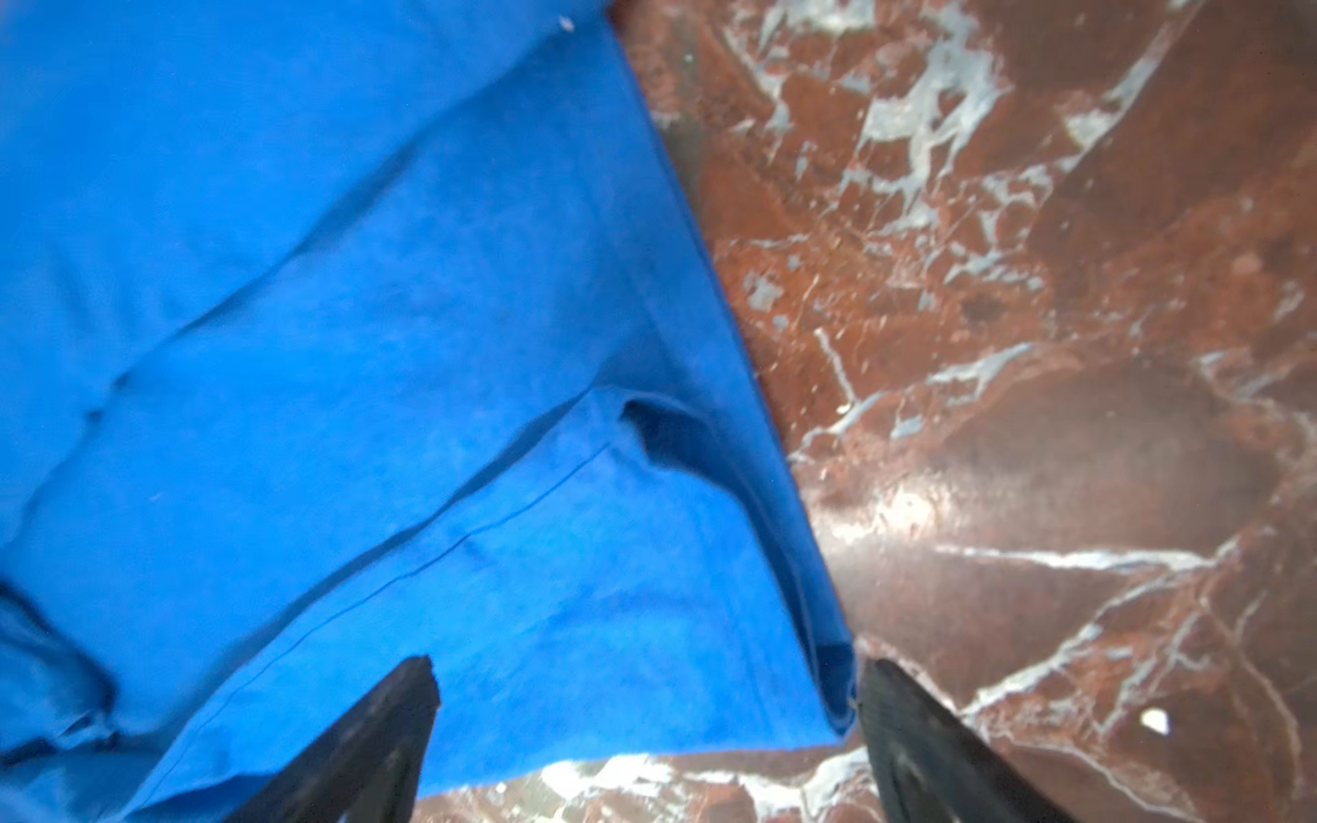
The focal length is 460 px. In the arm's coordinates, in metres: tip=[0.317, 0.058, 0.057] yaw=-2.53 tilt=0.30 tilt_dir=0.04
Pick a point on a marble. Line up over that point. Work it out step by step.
Marble: pixel (1003, 198)
Spot straight below the gripper: (674, 553)
Error right in the image ≈ 0.068 m
Error up in the image ≈ 0.088 m
Image right, in the arm's axes = (cos(yaw), sin(yaw)) = (cos(-2.53), sin(-2.53)) = (-0.819, -0.574)
Image up, in the arm's axes = (-sin(yaw), cos(yaw)) = (0.574, -0.819)
Move = error right · image right + error up · image up = 0.068 · (-0.819, -0.574) + 0.088 · (0.574, -0.819) = (-0.005, -0.111) m
Goal = tip + move = (0.317, 0.058) + (-0.005, -0.111) = (0.312, -0.053) m
Distance to move = √((-0.005)² + (-0.111)²) = 0.111 m
Lined up before the move (within 0.02 m)? 0.111 ≥ 0.02, so no
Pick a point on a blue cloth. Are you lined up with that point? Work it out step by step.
Blue cloth: pixel (386, 418)
Spot straight below the gripper: (674, 553)
Error right in the image ≈ -0.093 m
Error up in the image ≈ 0.031 m
Image right, in the arm's axes = (cos(yaw), sin(yaw)) = (cos(-2.53), sin(-2.53)) = (-0.819, -0.574)
Image up, in the arm's axes = (-sin(yaw), cos(yaw)) = (0.574, -0.819)
Move = error right · image right + error up · image up = -0.093 · (-0.819, -0.574) + 0.031 · (0.574, -0.819) = (0.094, 0.028) m
Goal = tip + move = (0.317, 0.058) + (0.094, 0.028) = (0.411, 0.086) m
Distance to move = √(0.094² + 0.028²) = 0.098 m
Lined up (within 0.02 m)? 0.098 ≥ 0.02, so no
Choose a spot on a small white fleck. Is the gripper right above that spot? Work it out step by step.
Small white fleck: pixel (1154, 718)
Spot straight below the gripper: (674, 553)
Error right in the image ≈ 0.129 m
Error up in the image ≈ -0.033 m
Image right, in the arm's axes = (cos(yaw), sin(yaw)) = (cos(-2.53), sin(-2.53)) = (-0.819, -0.574)
Image up, in the arm's axes = (-sin(yaw), cos(yaw)) = (0.574, -0.819)
Move = error right · image right + error up · image up = 0.129 · (-0.819, -0.574) + (-0.033) · (0.574, -0.819) = (-0.125, -0.047) m
Goal = tip + move = (0.317, 0.058) + (-0.125, -0.047) = (0.192, 0.011) m
Distance to move = √((-0.125)² + (-0.047)²) = 0.134 m
Lined up (within 0.02 m)? 0.134 ≥ 0.02, so no
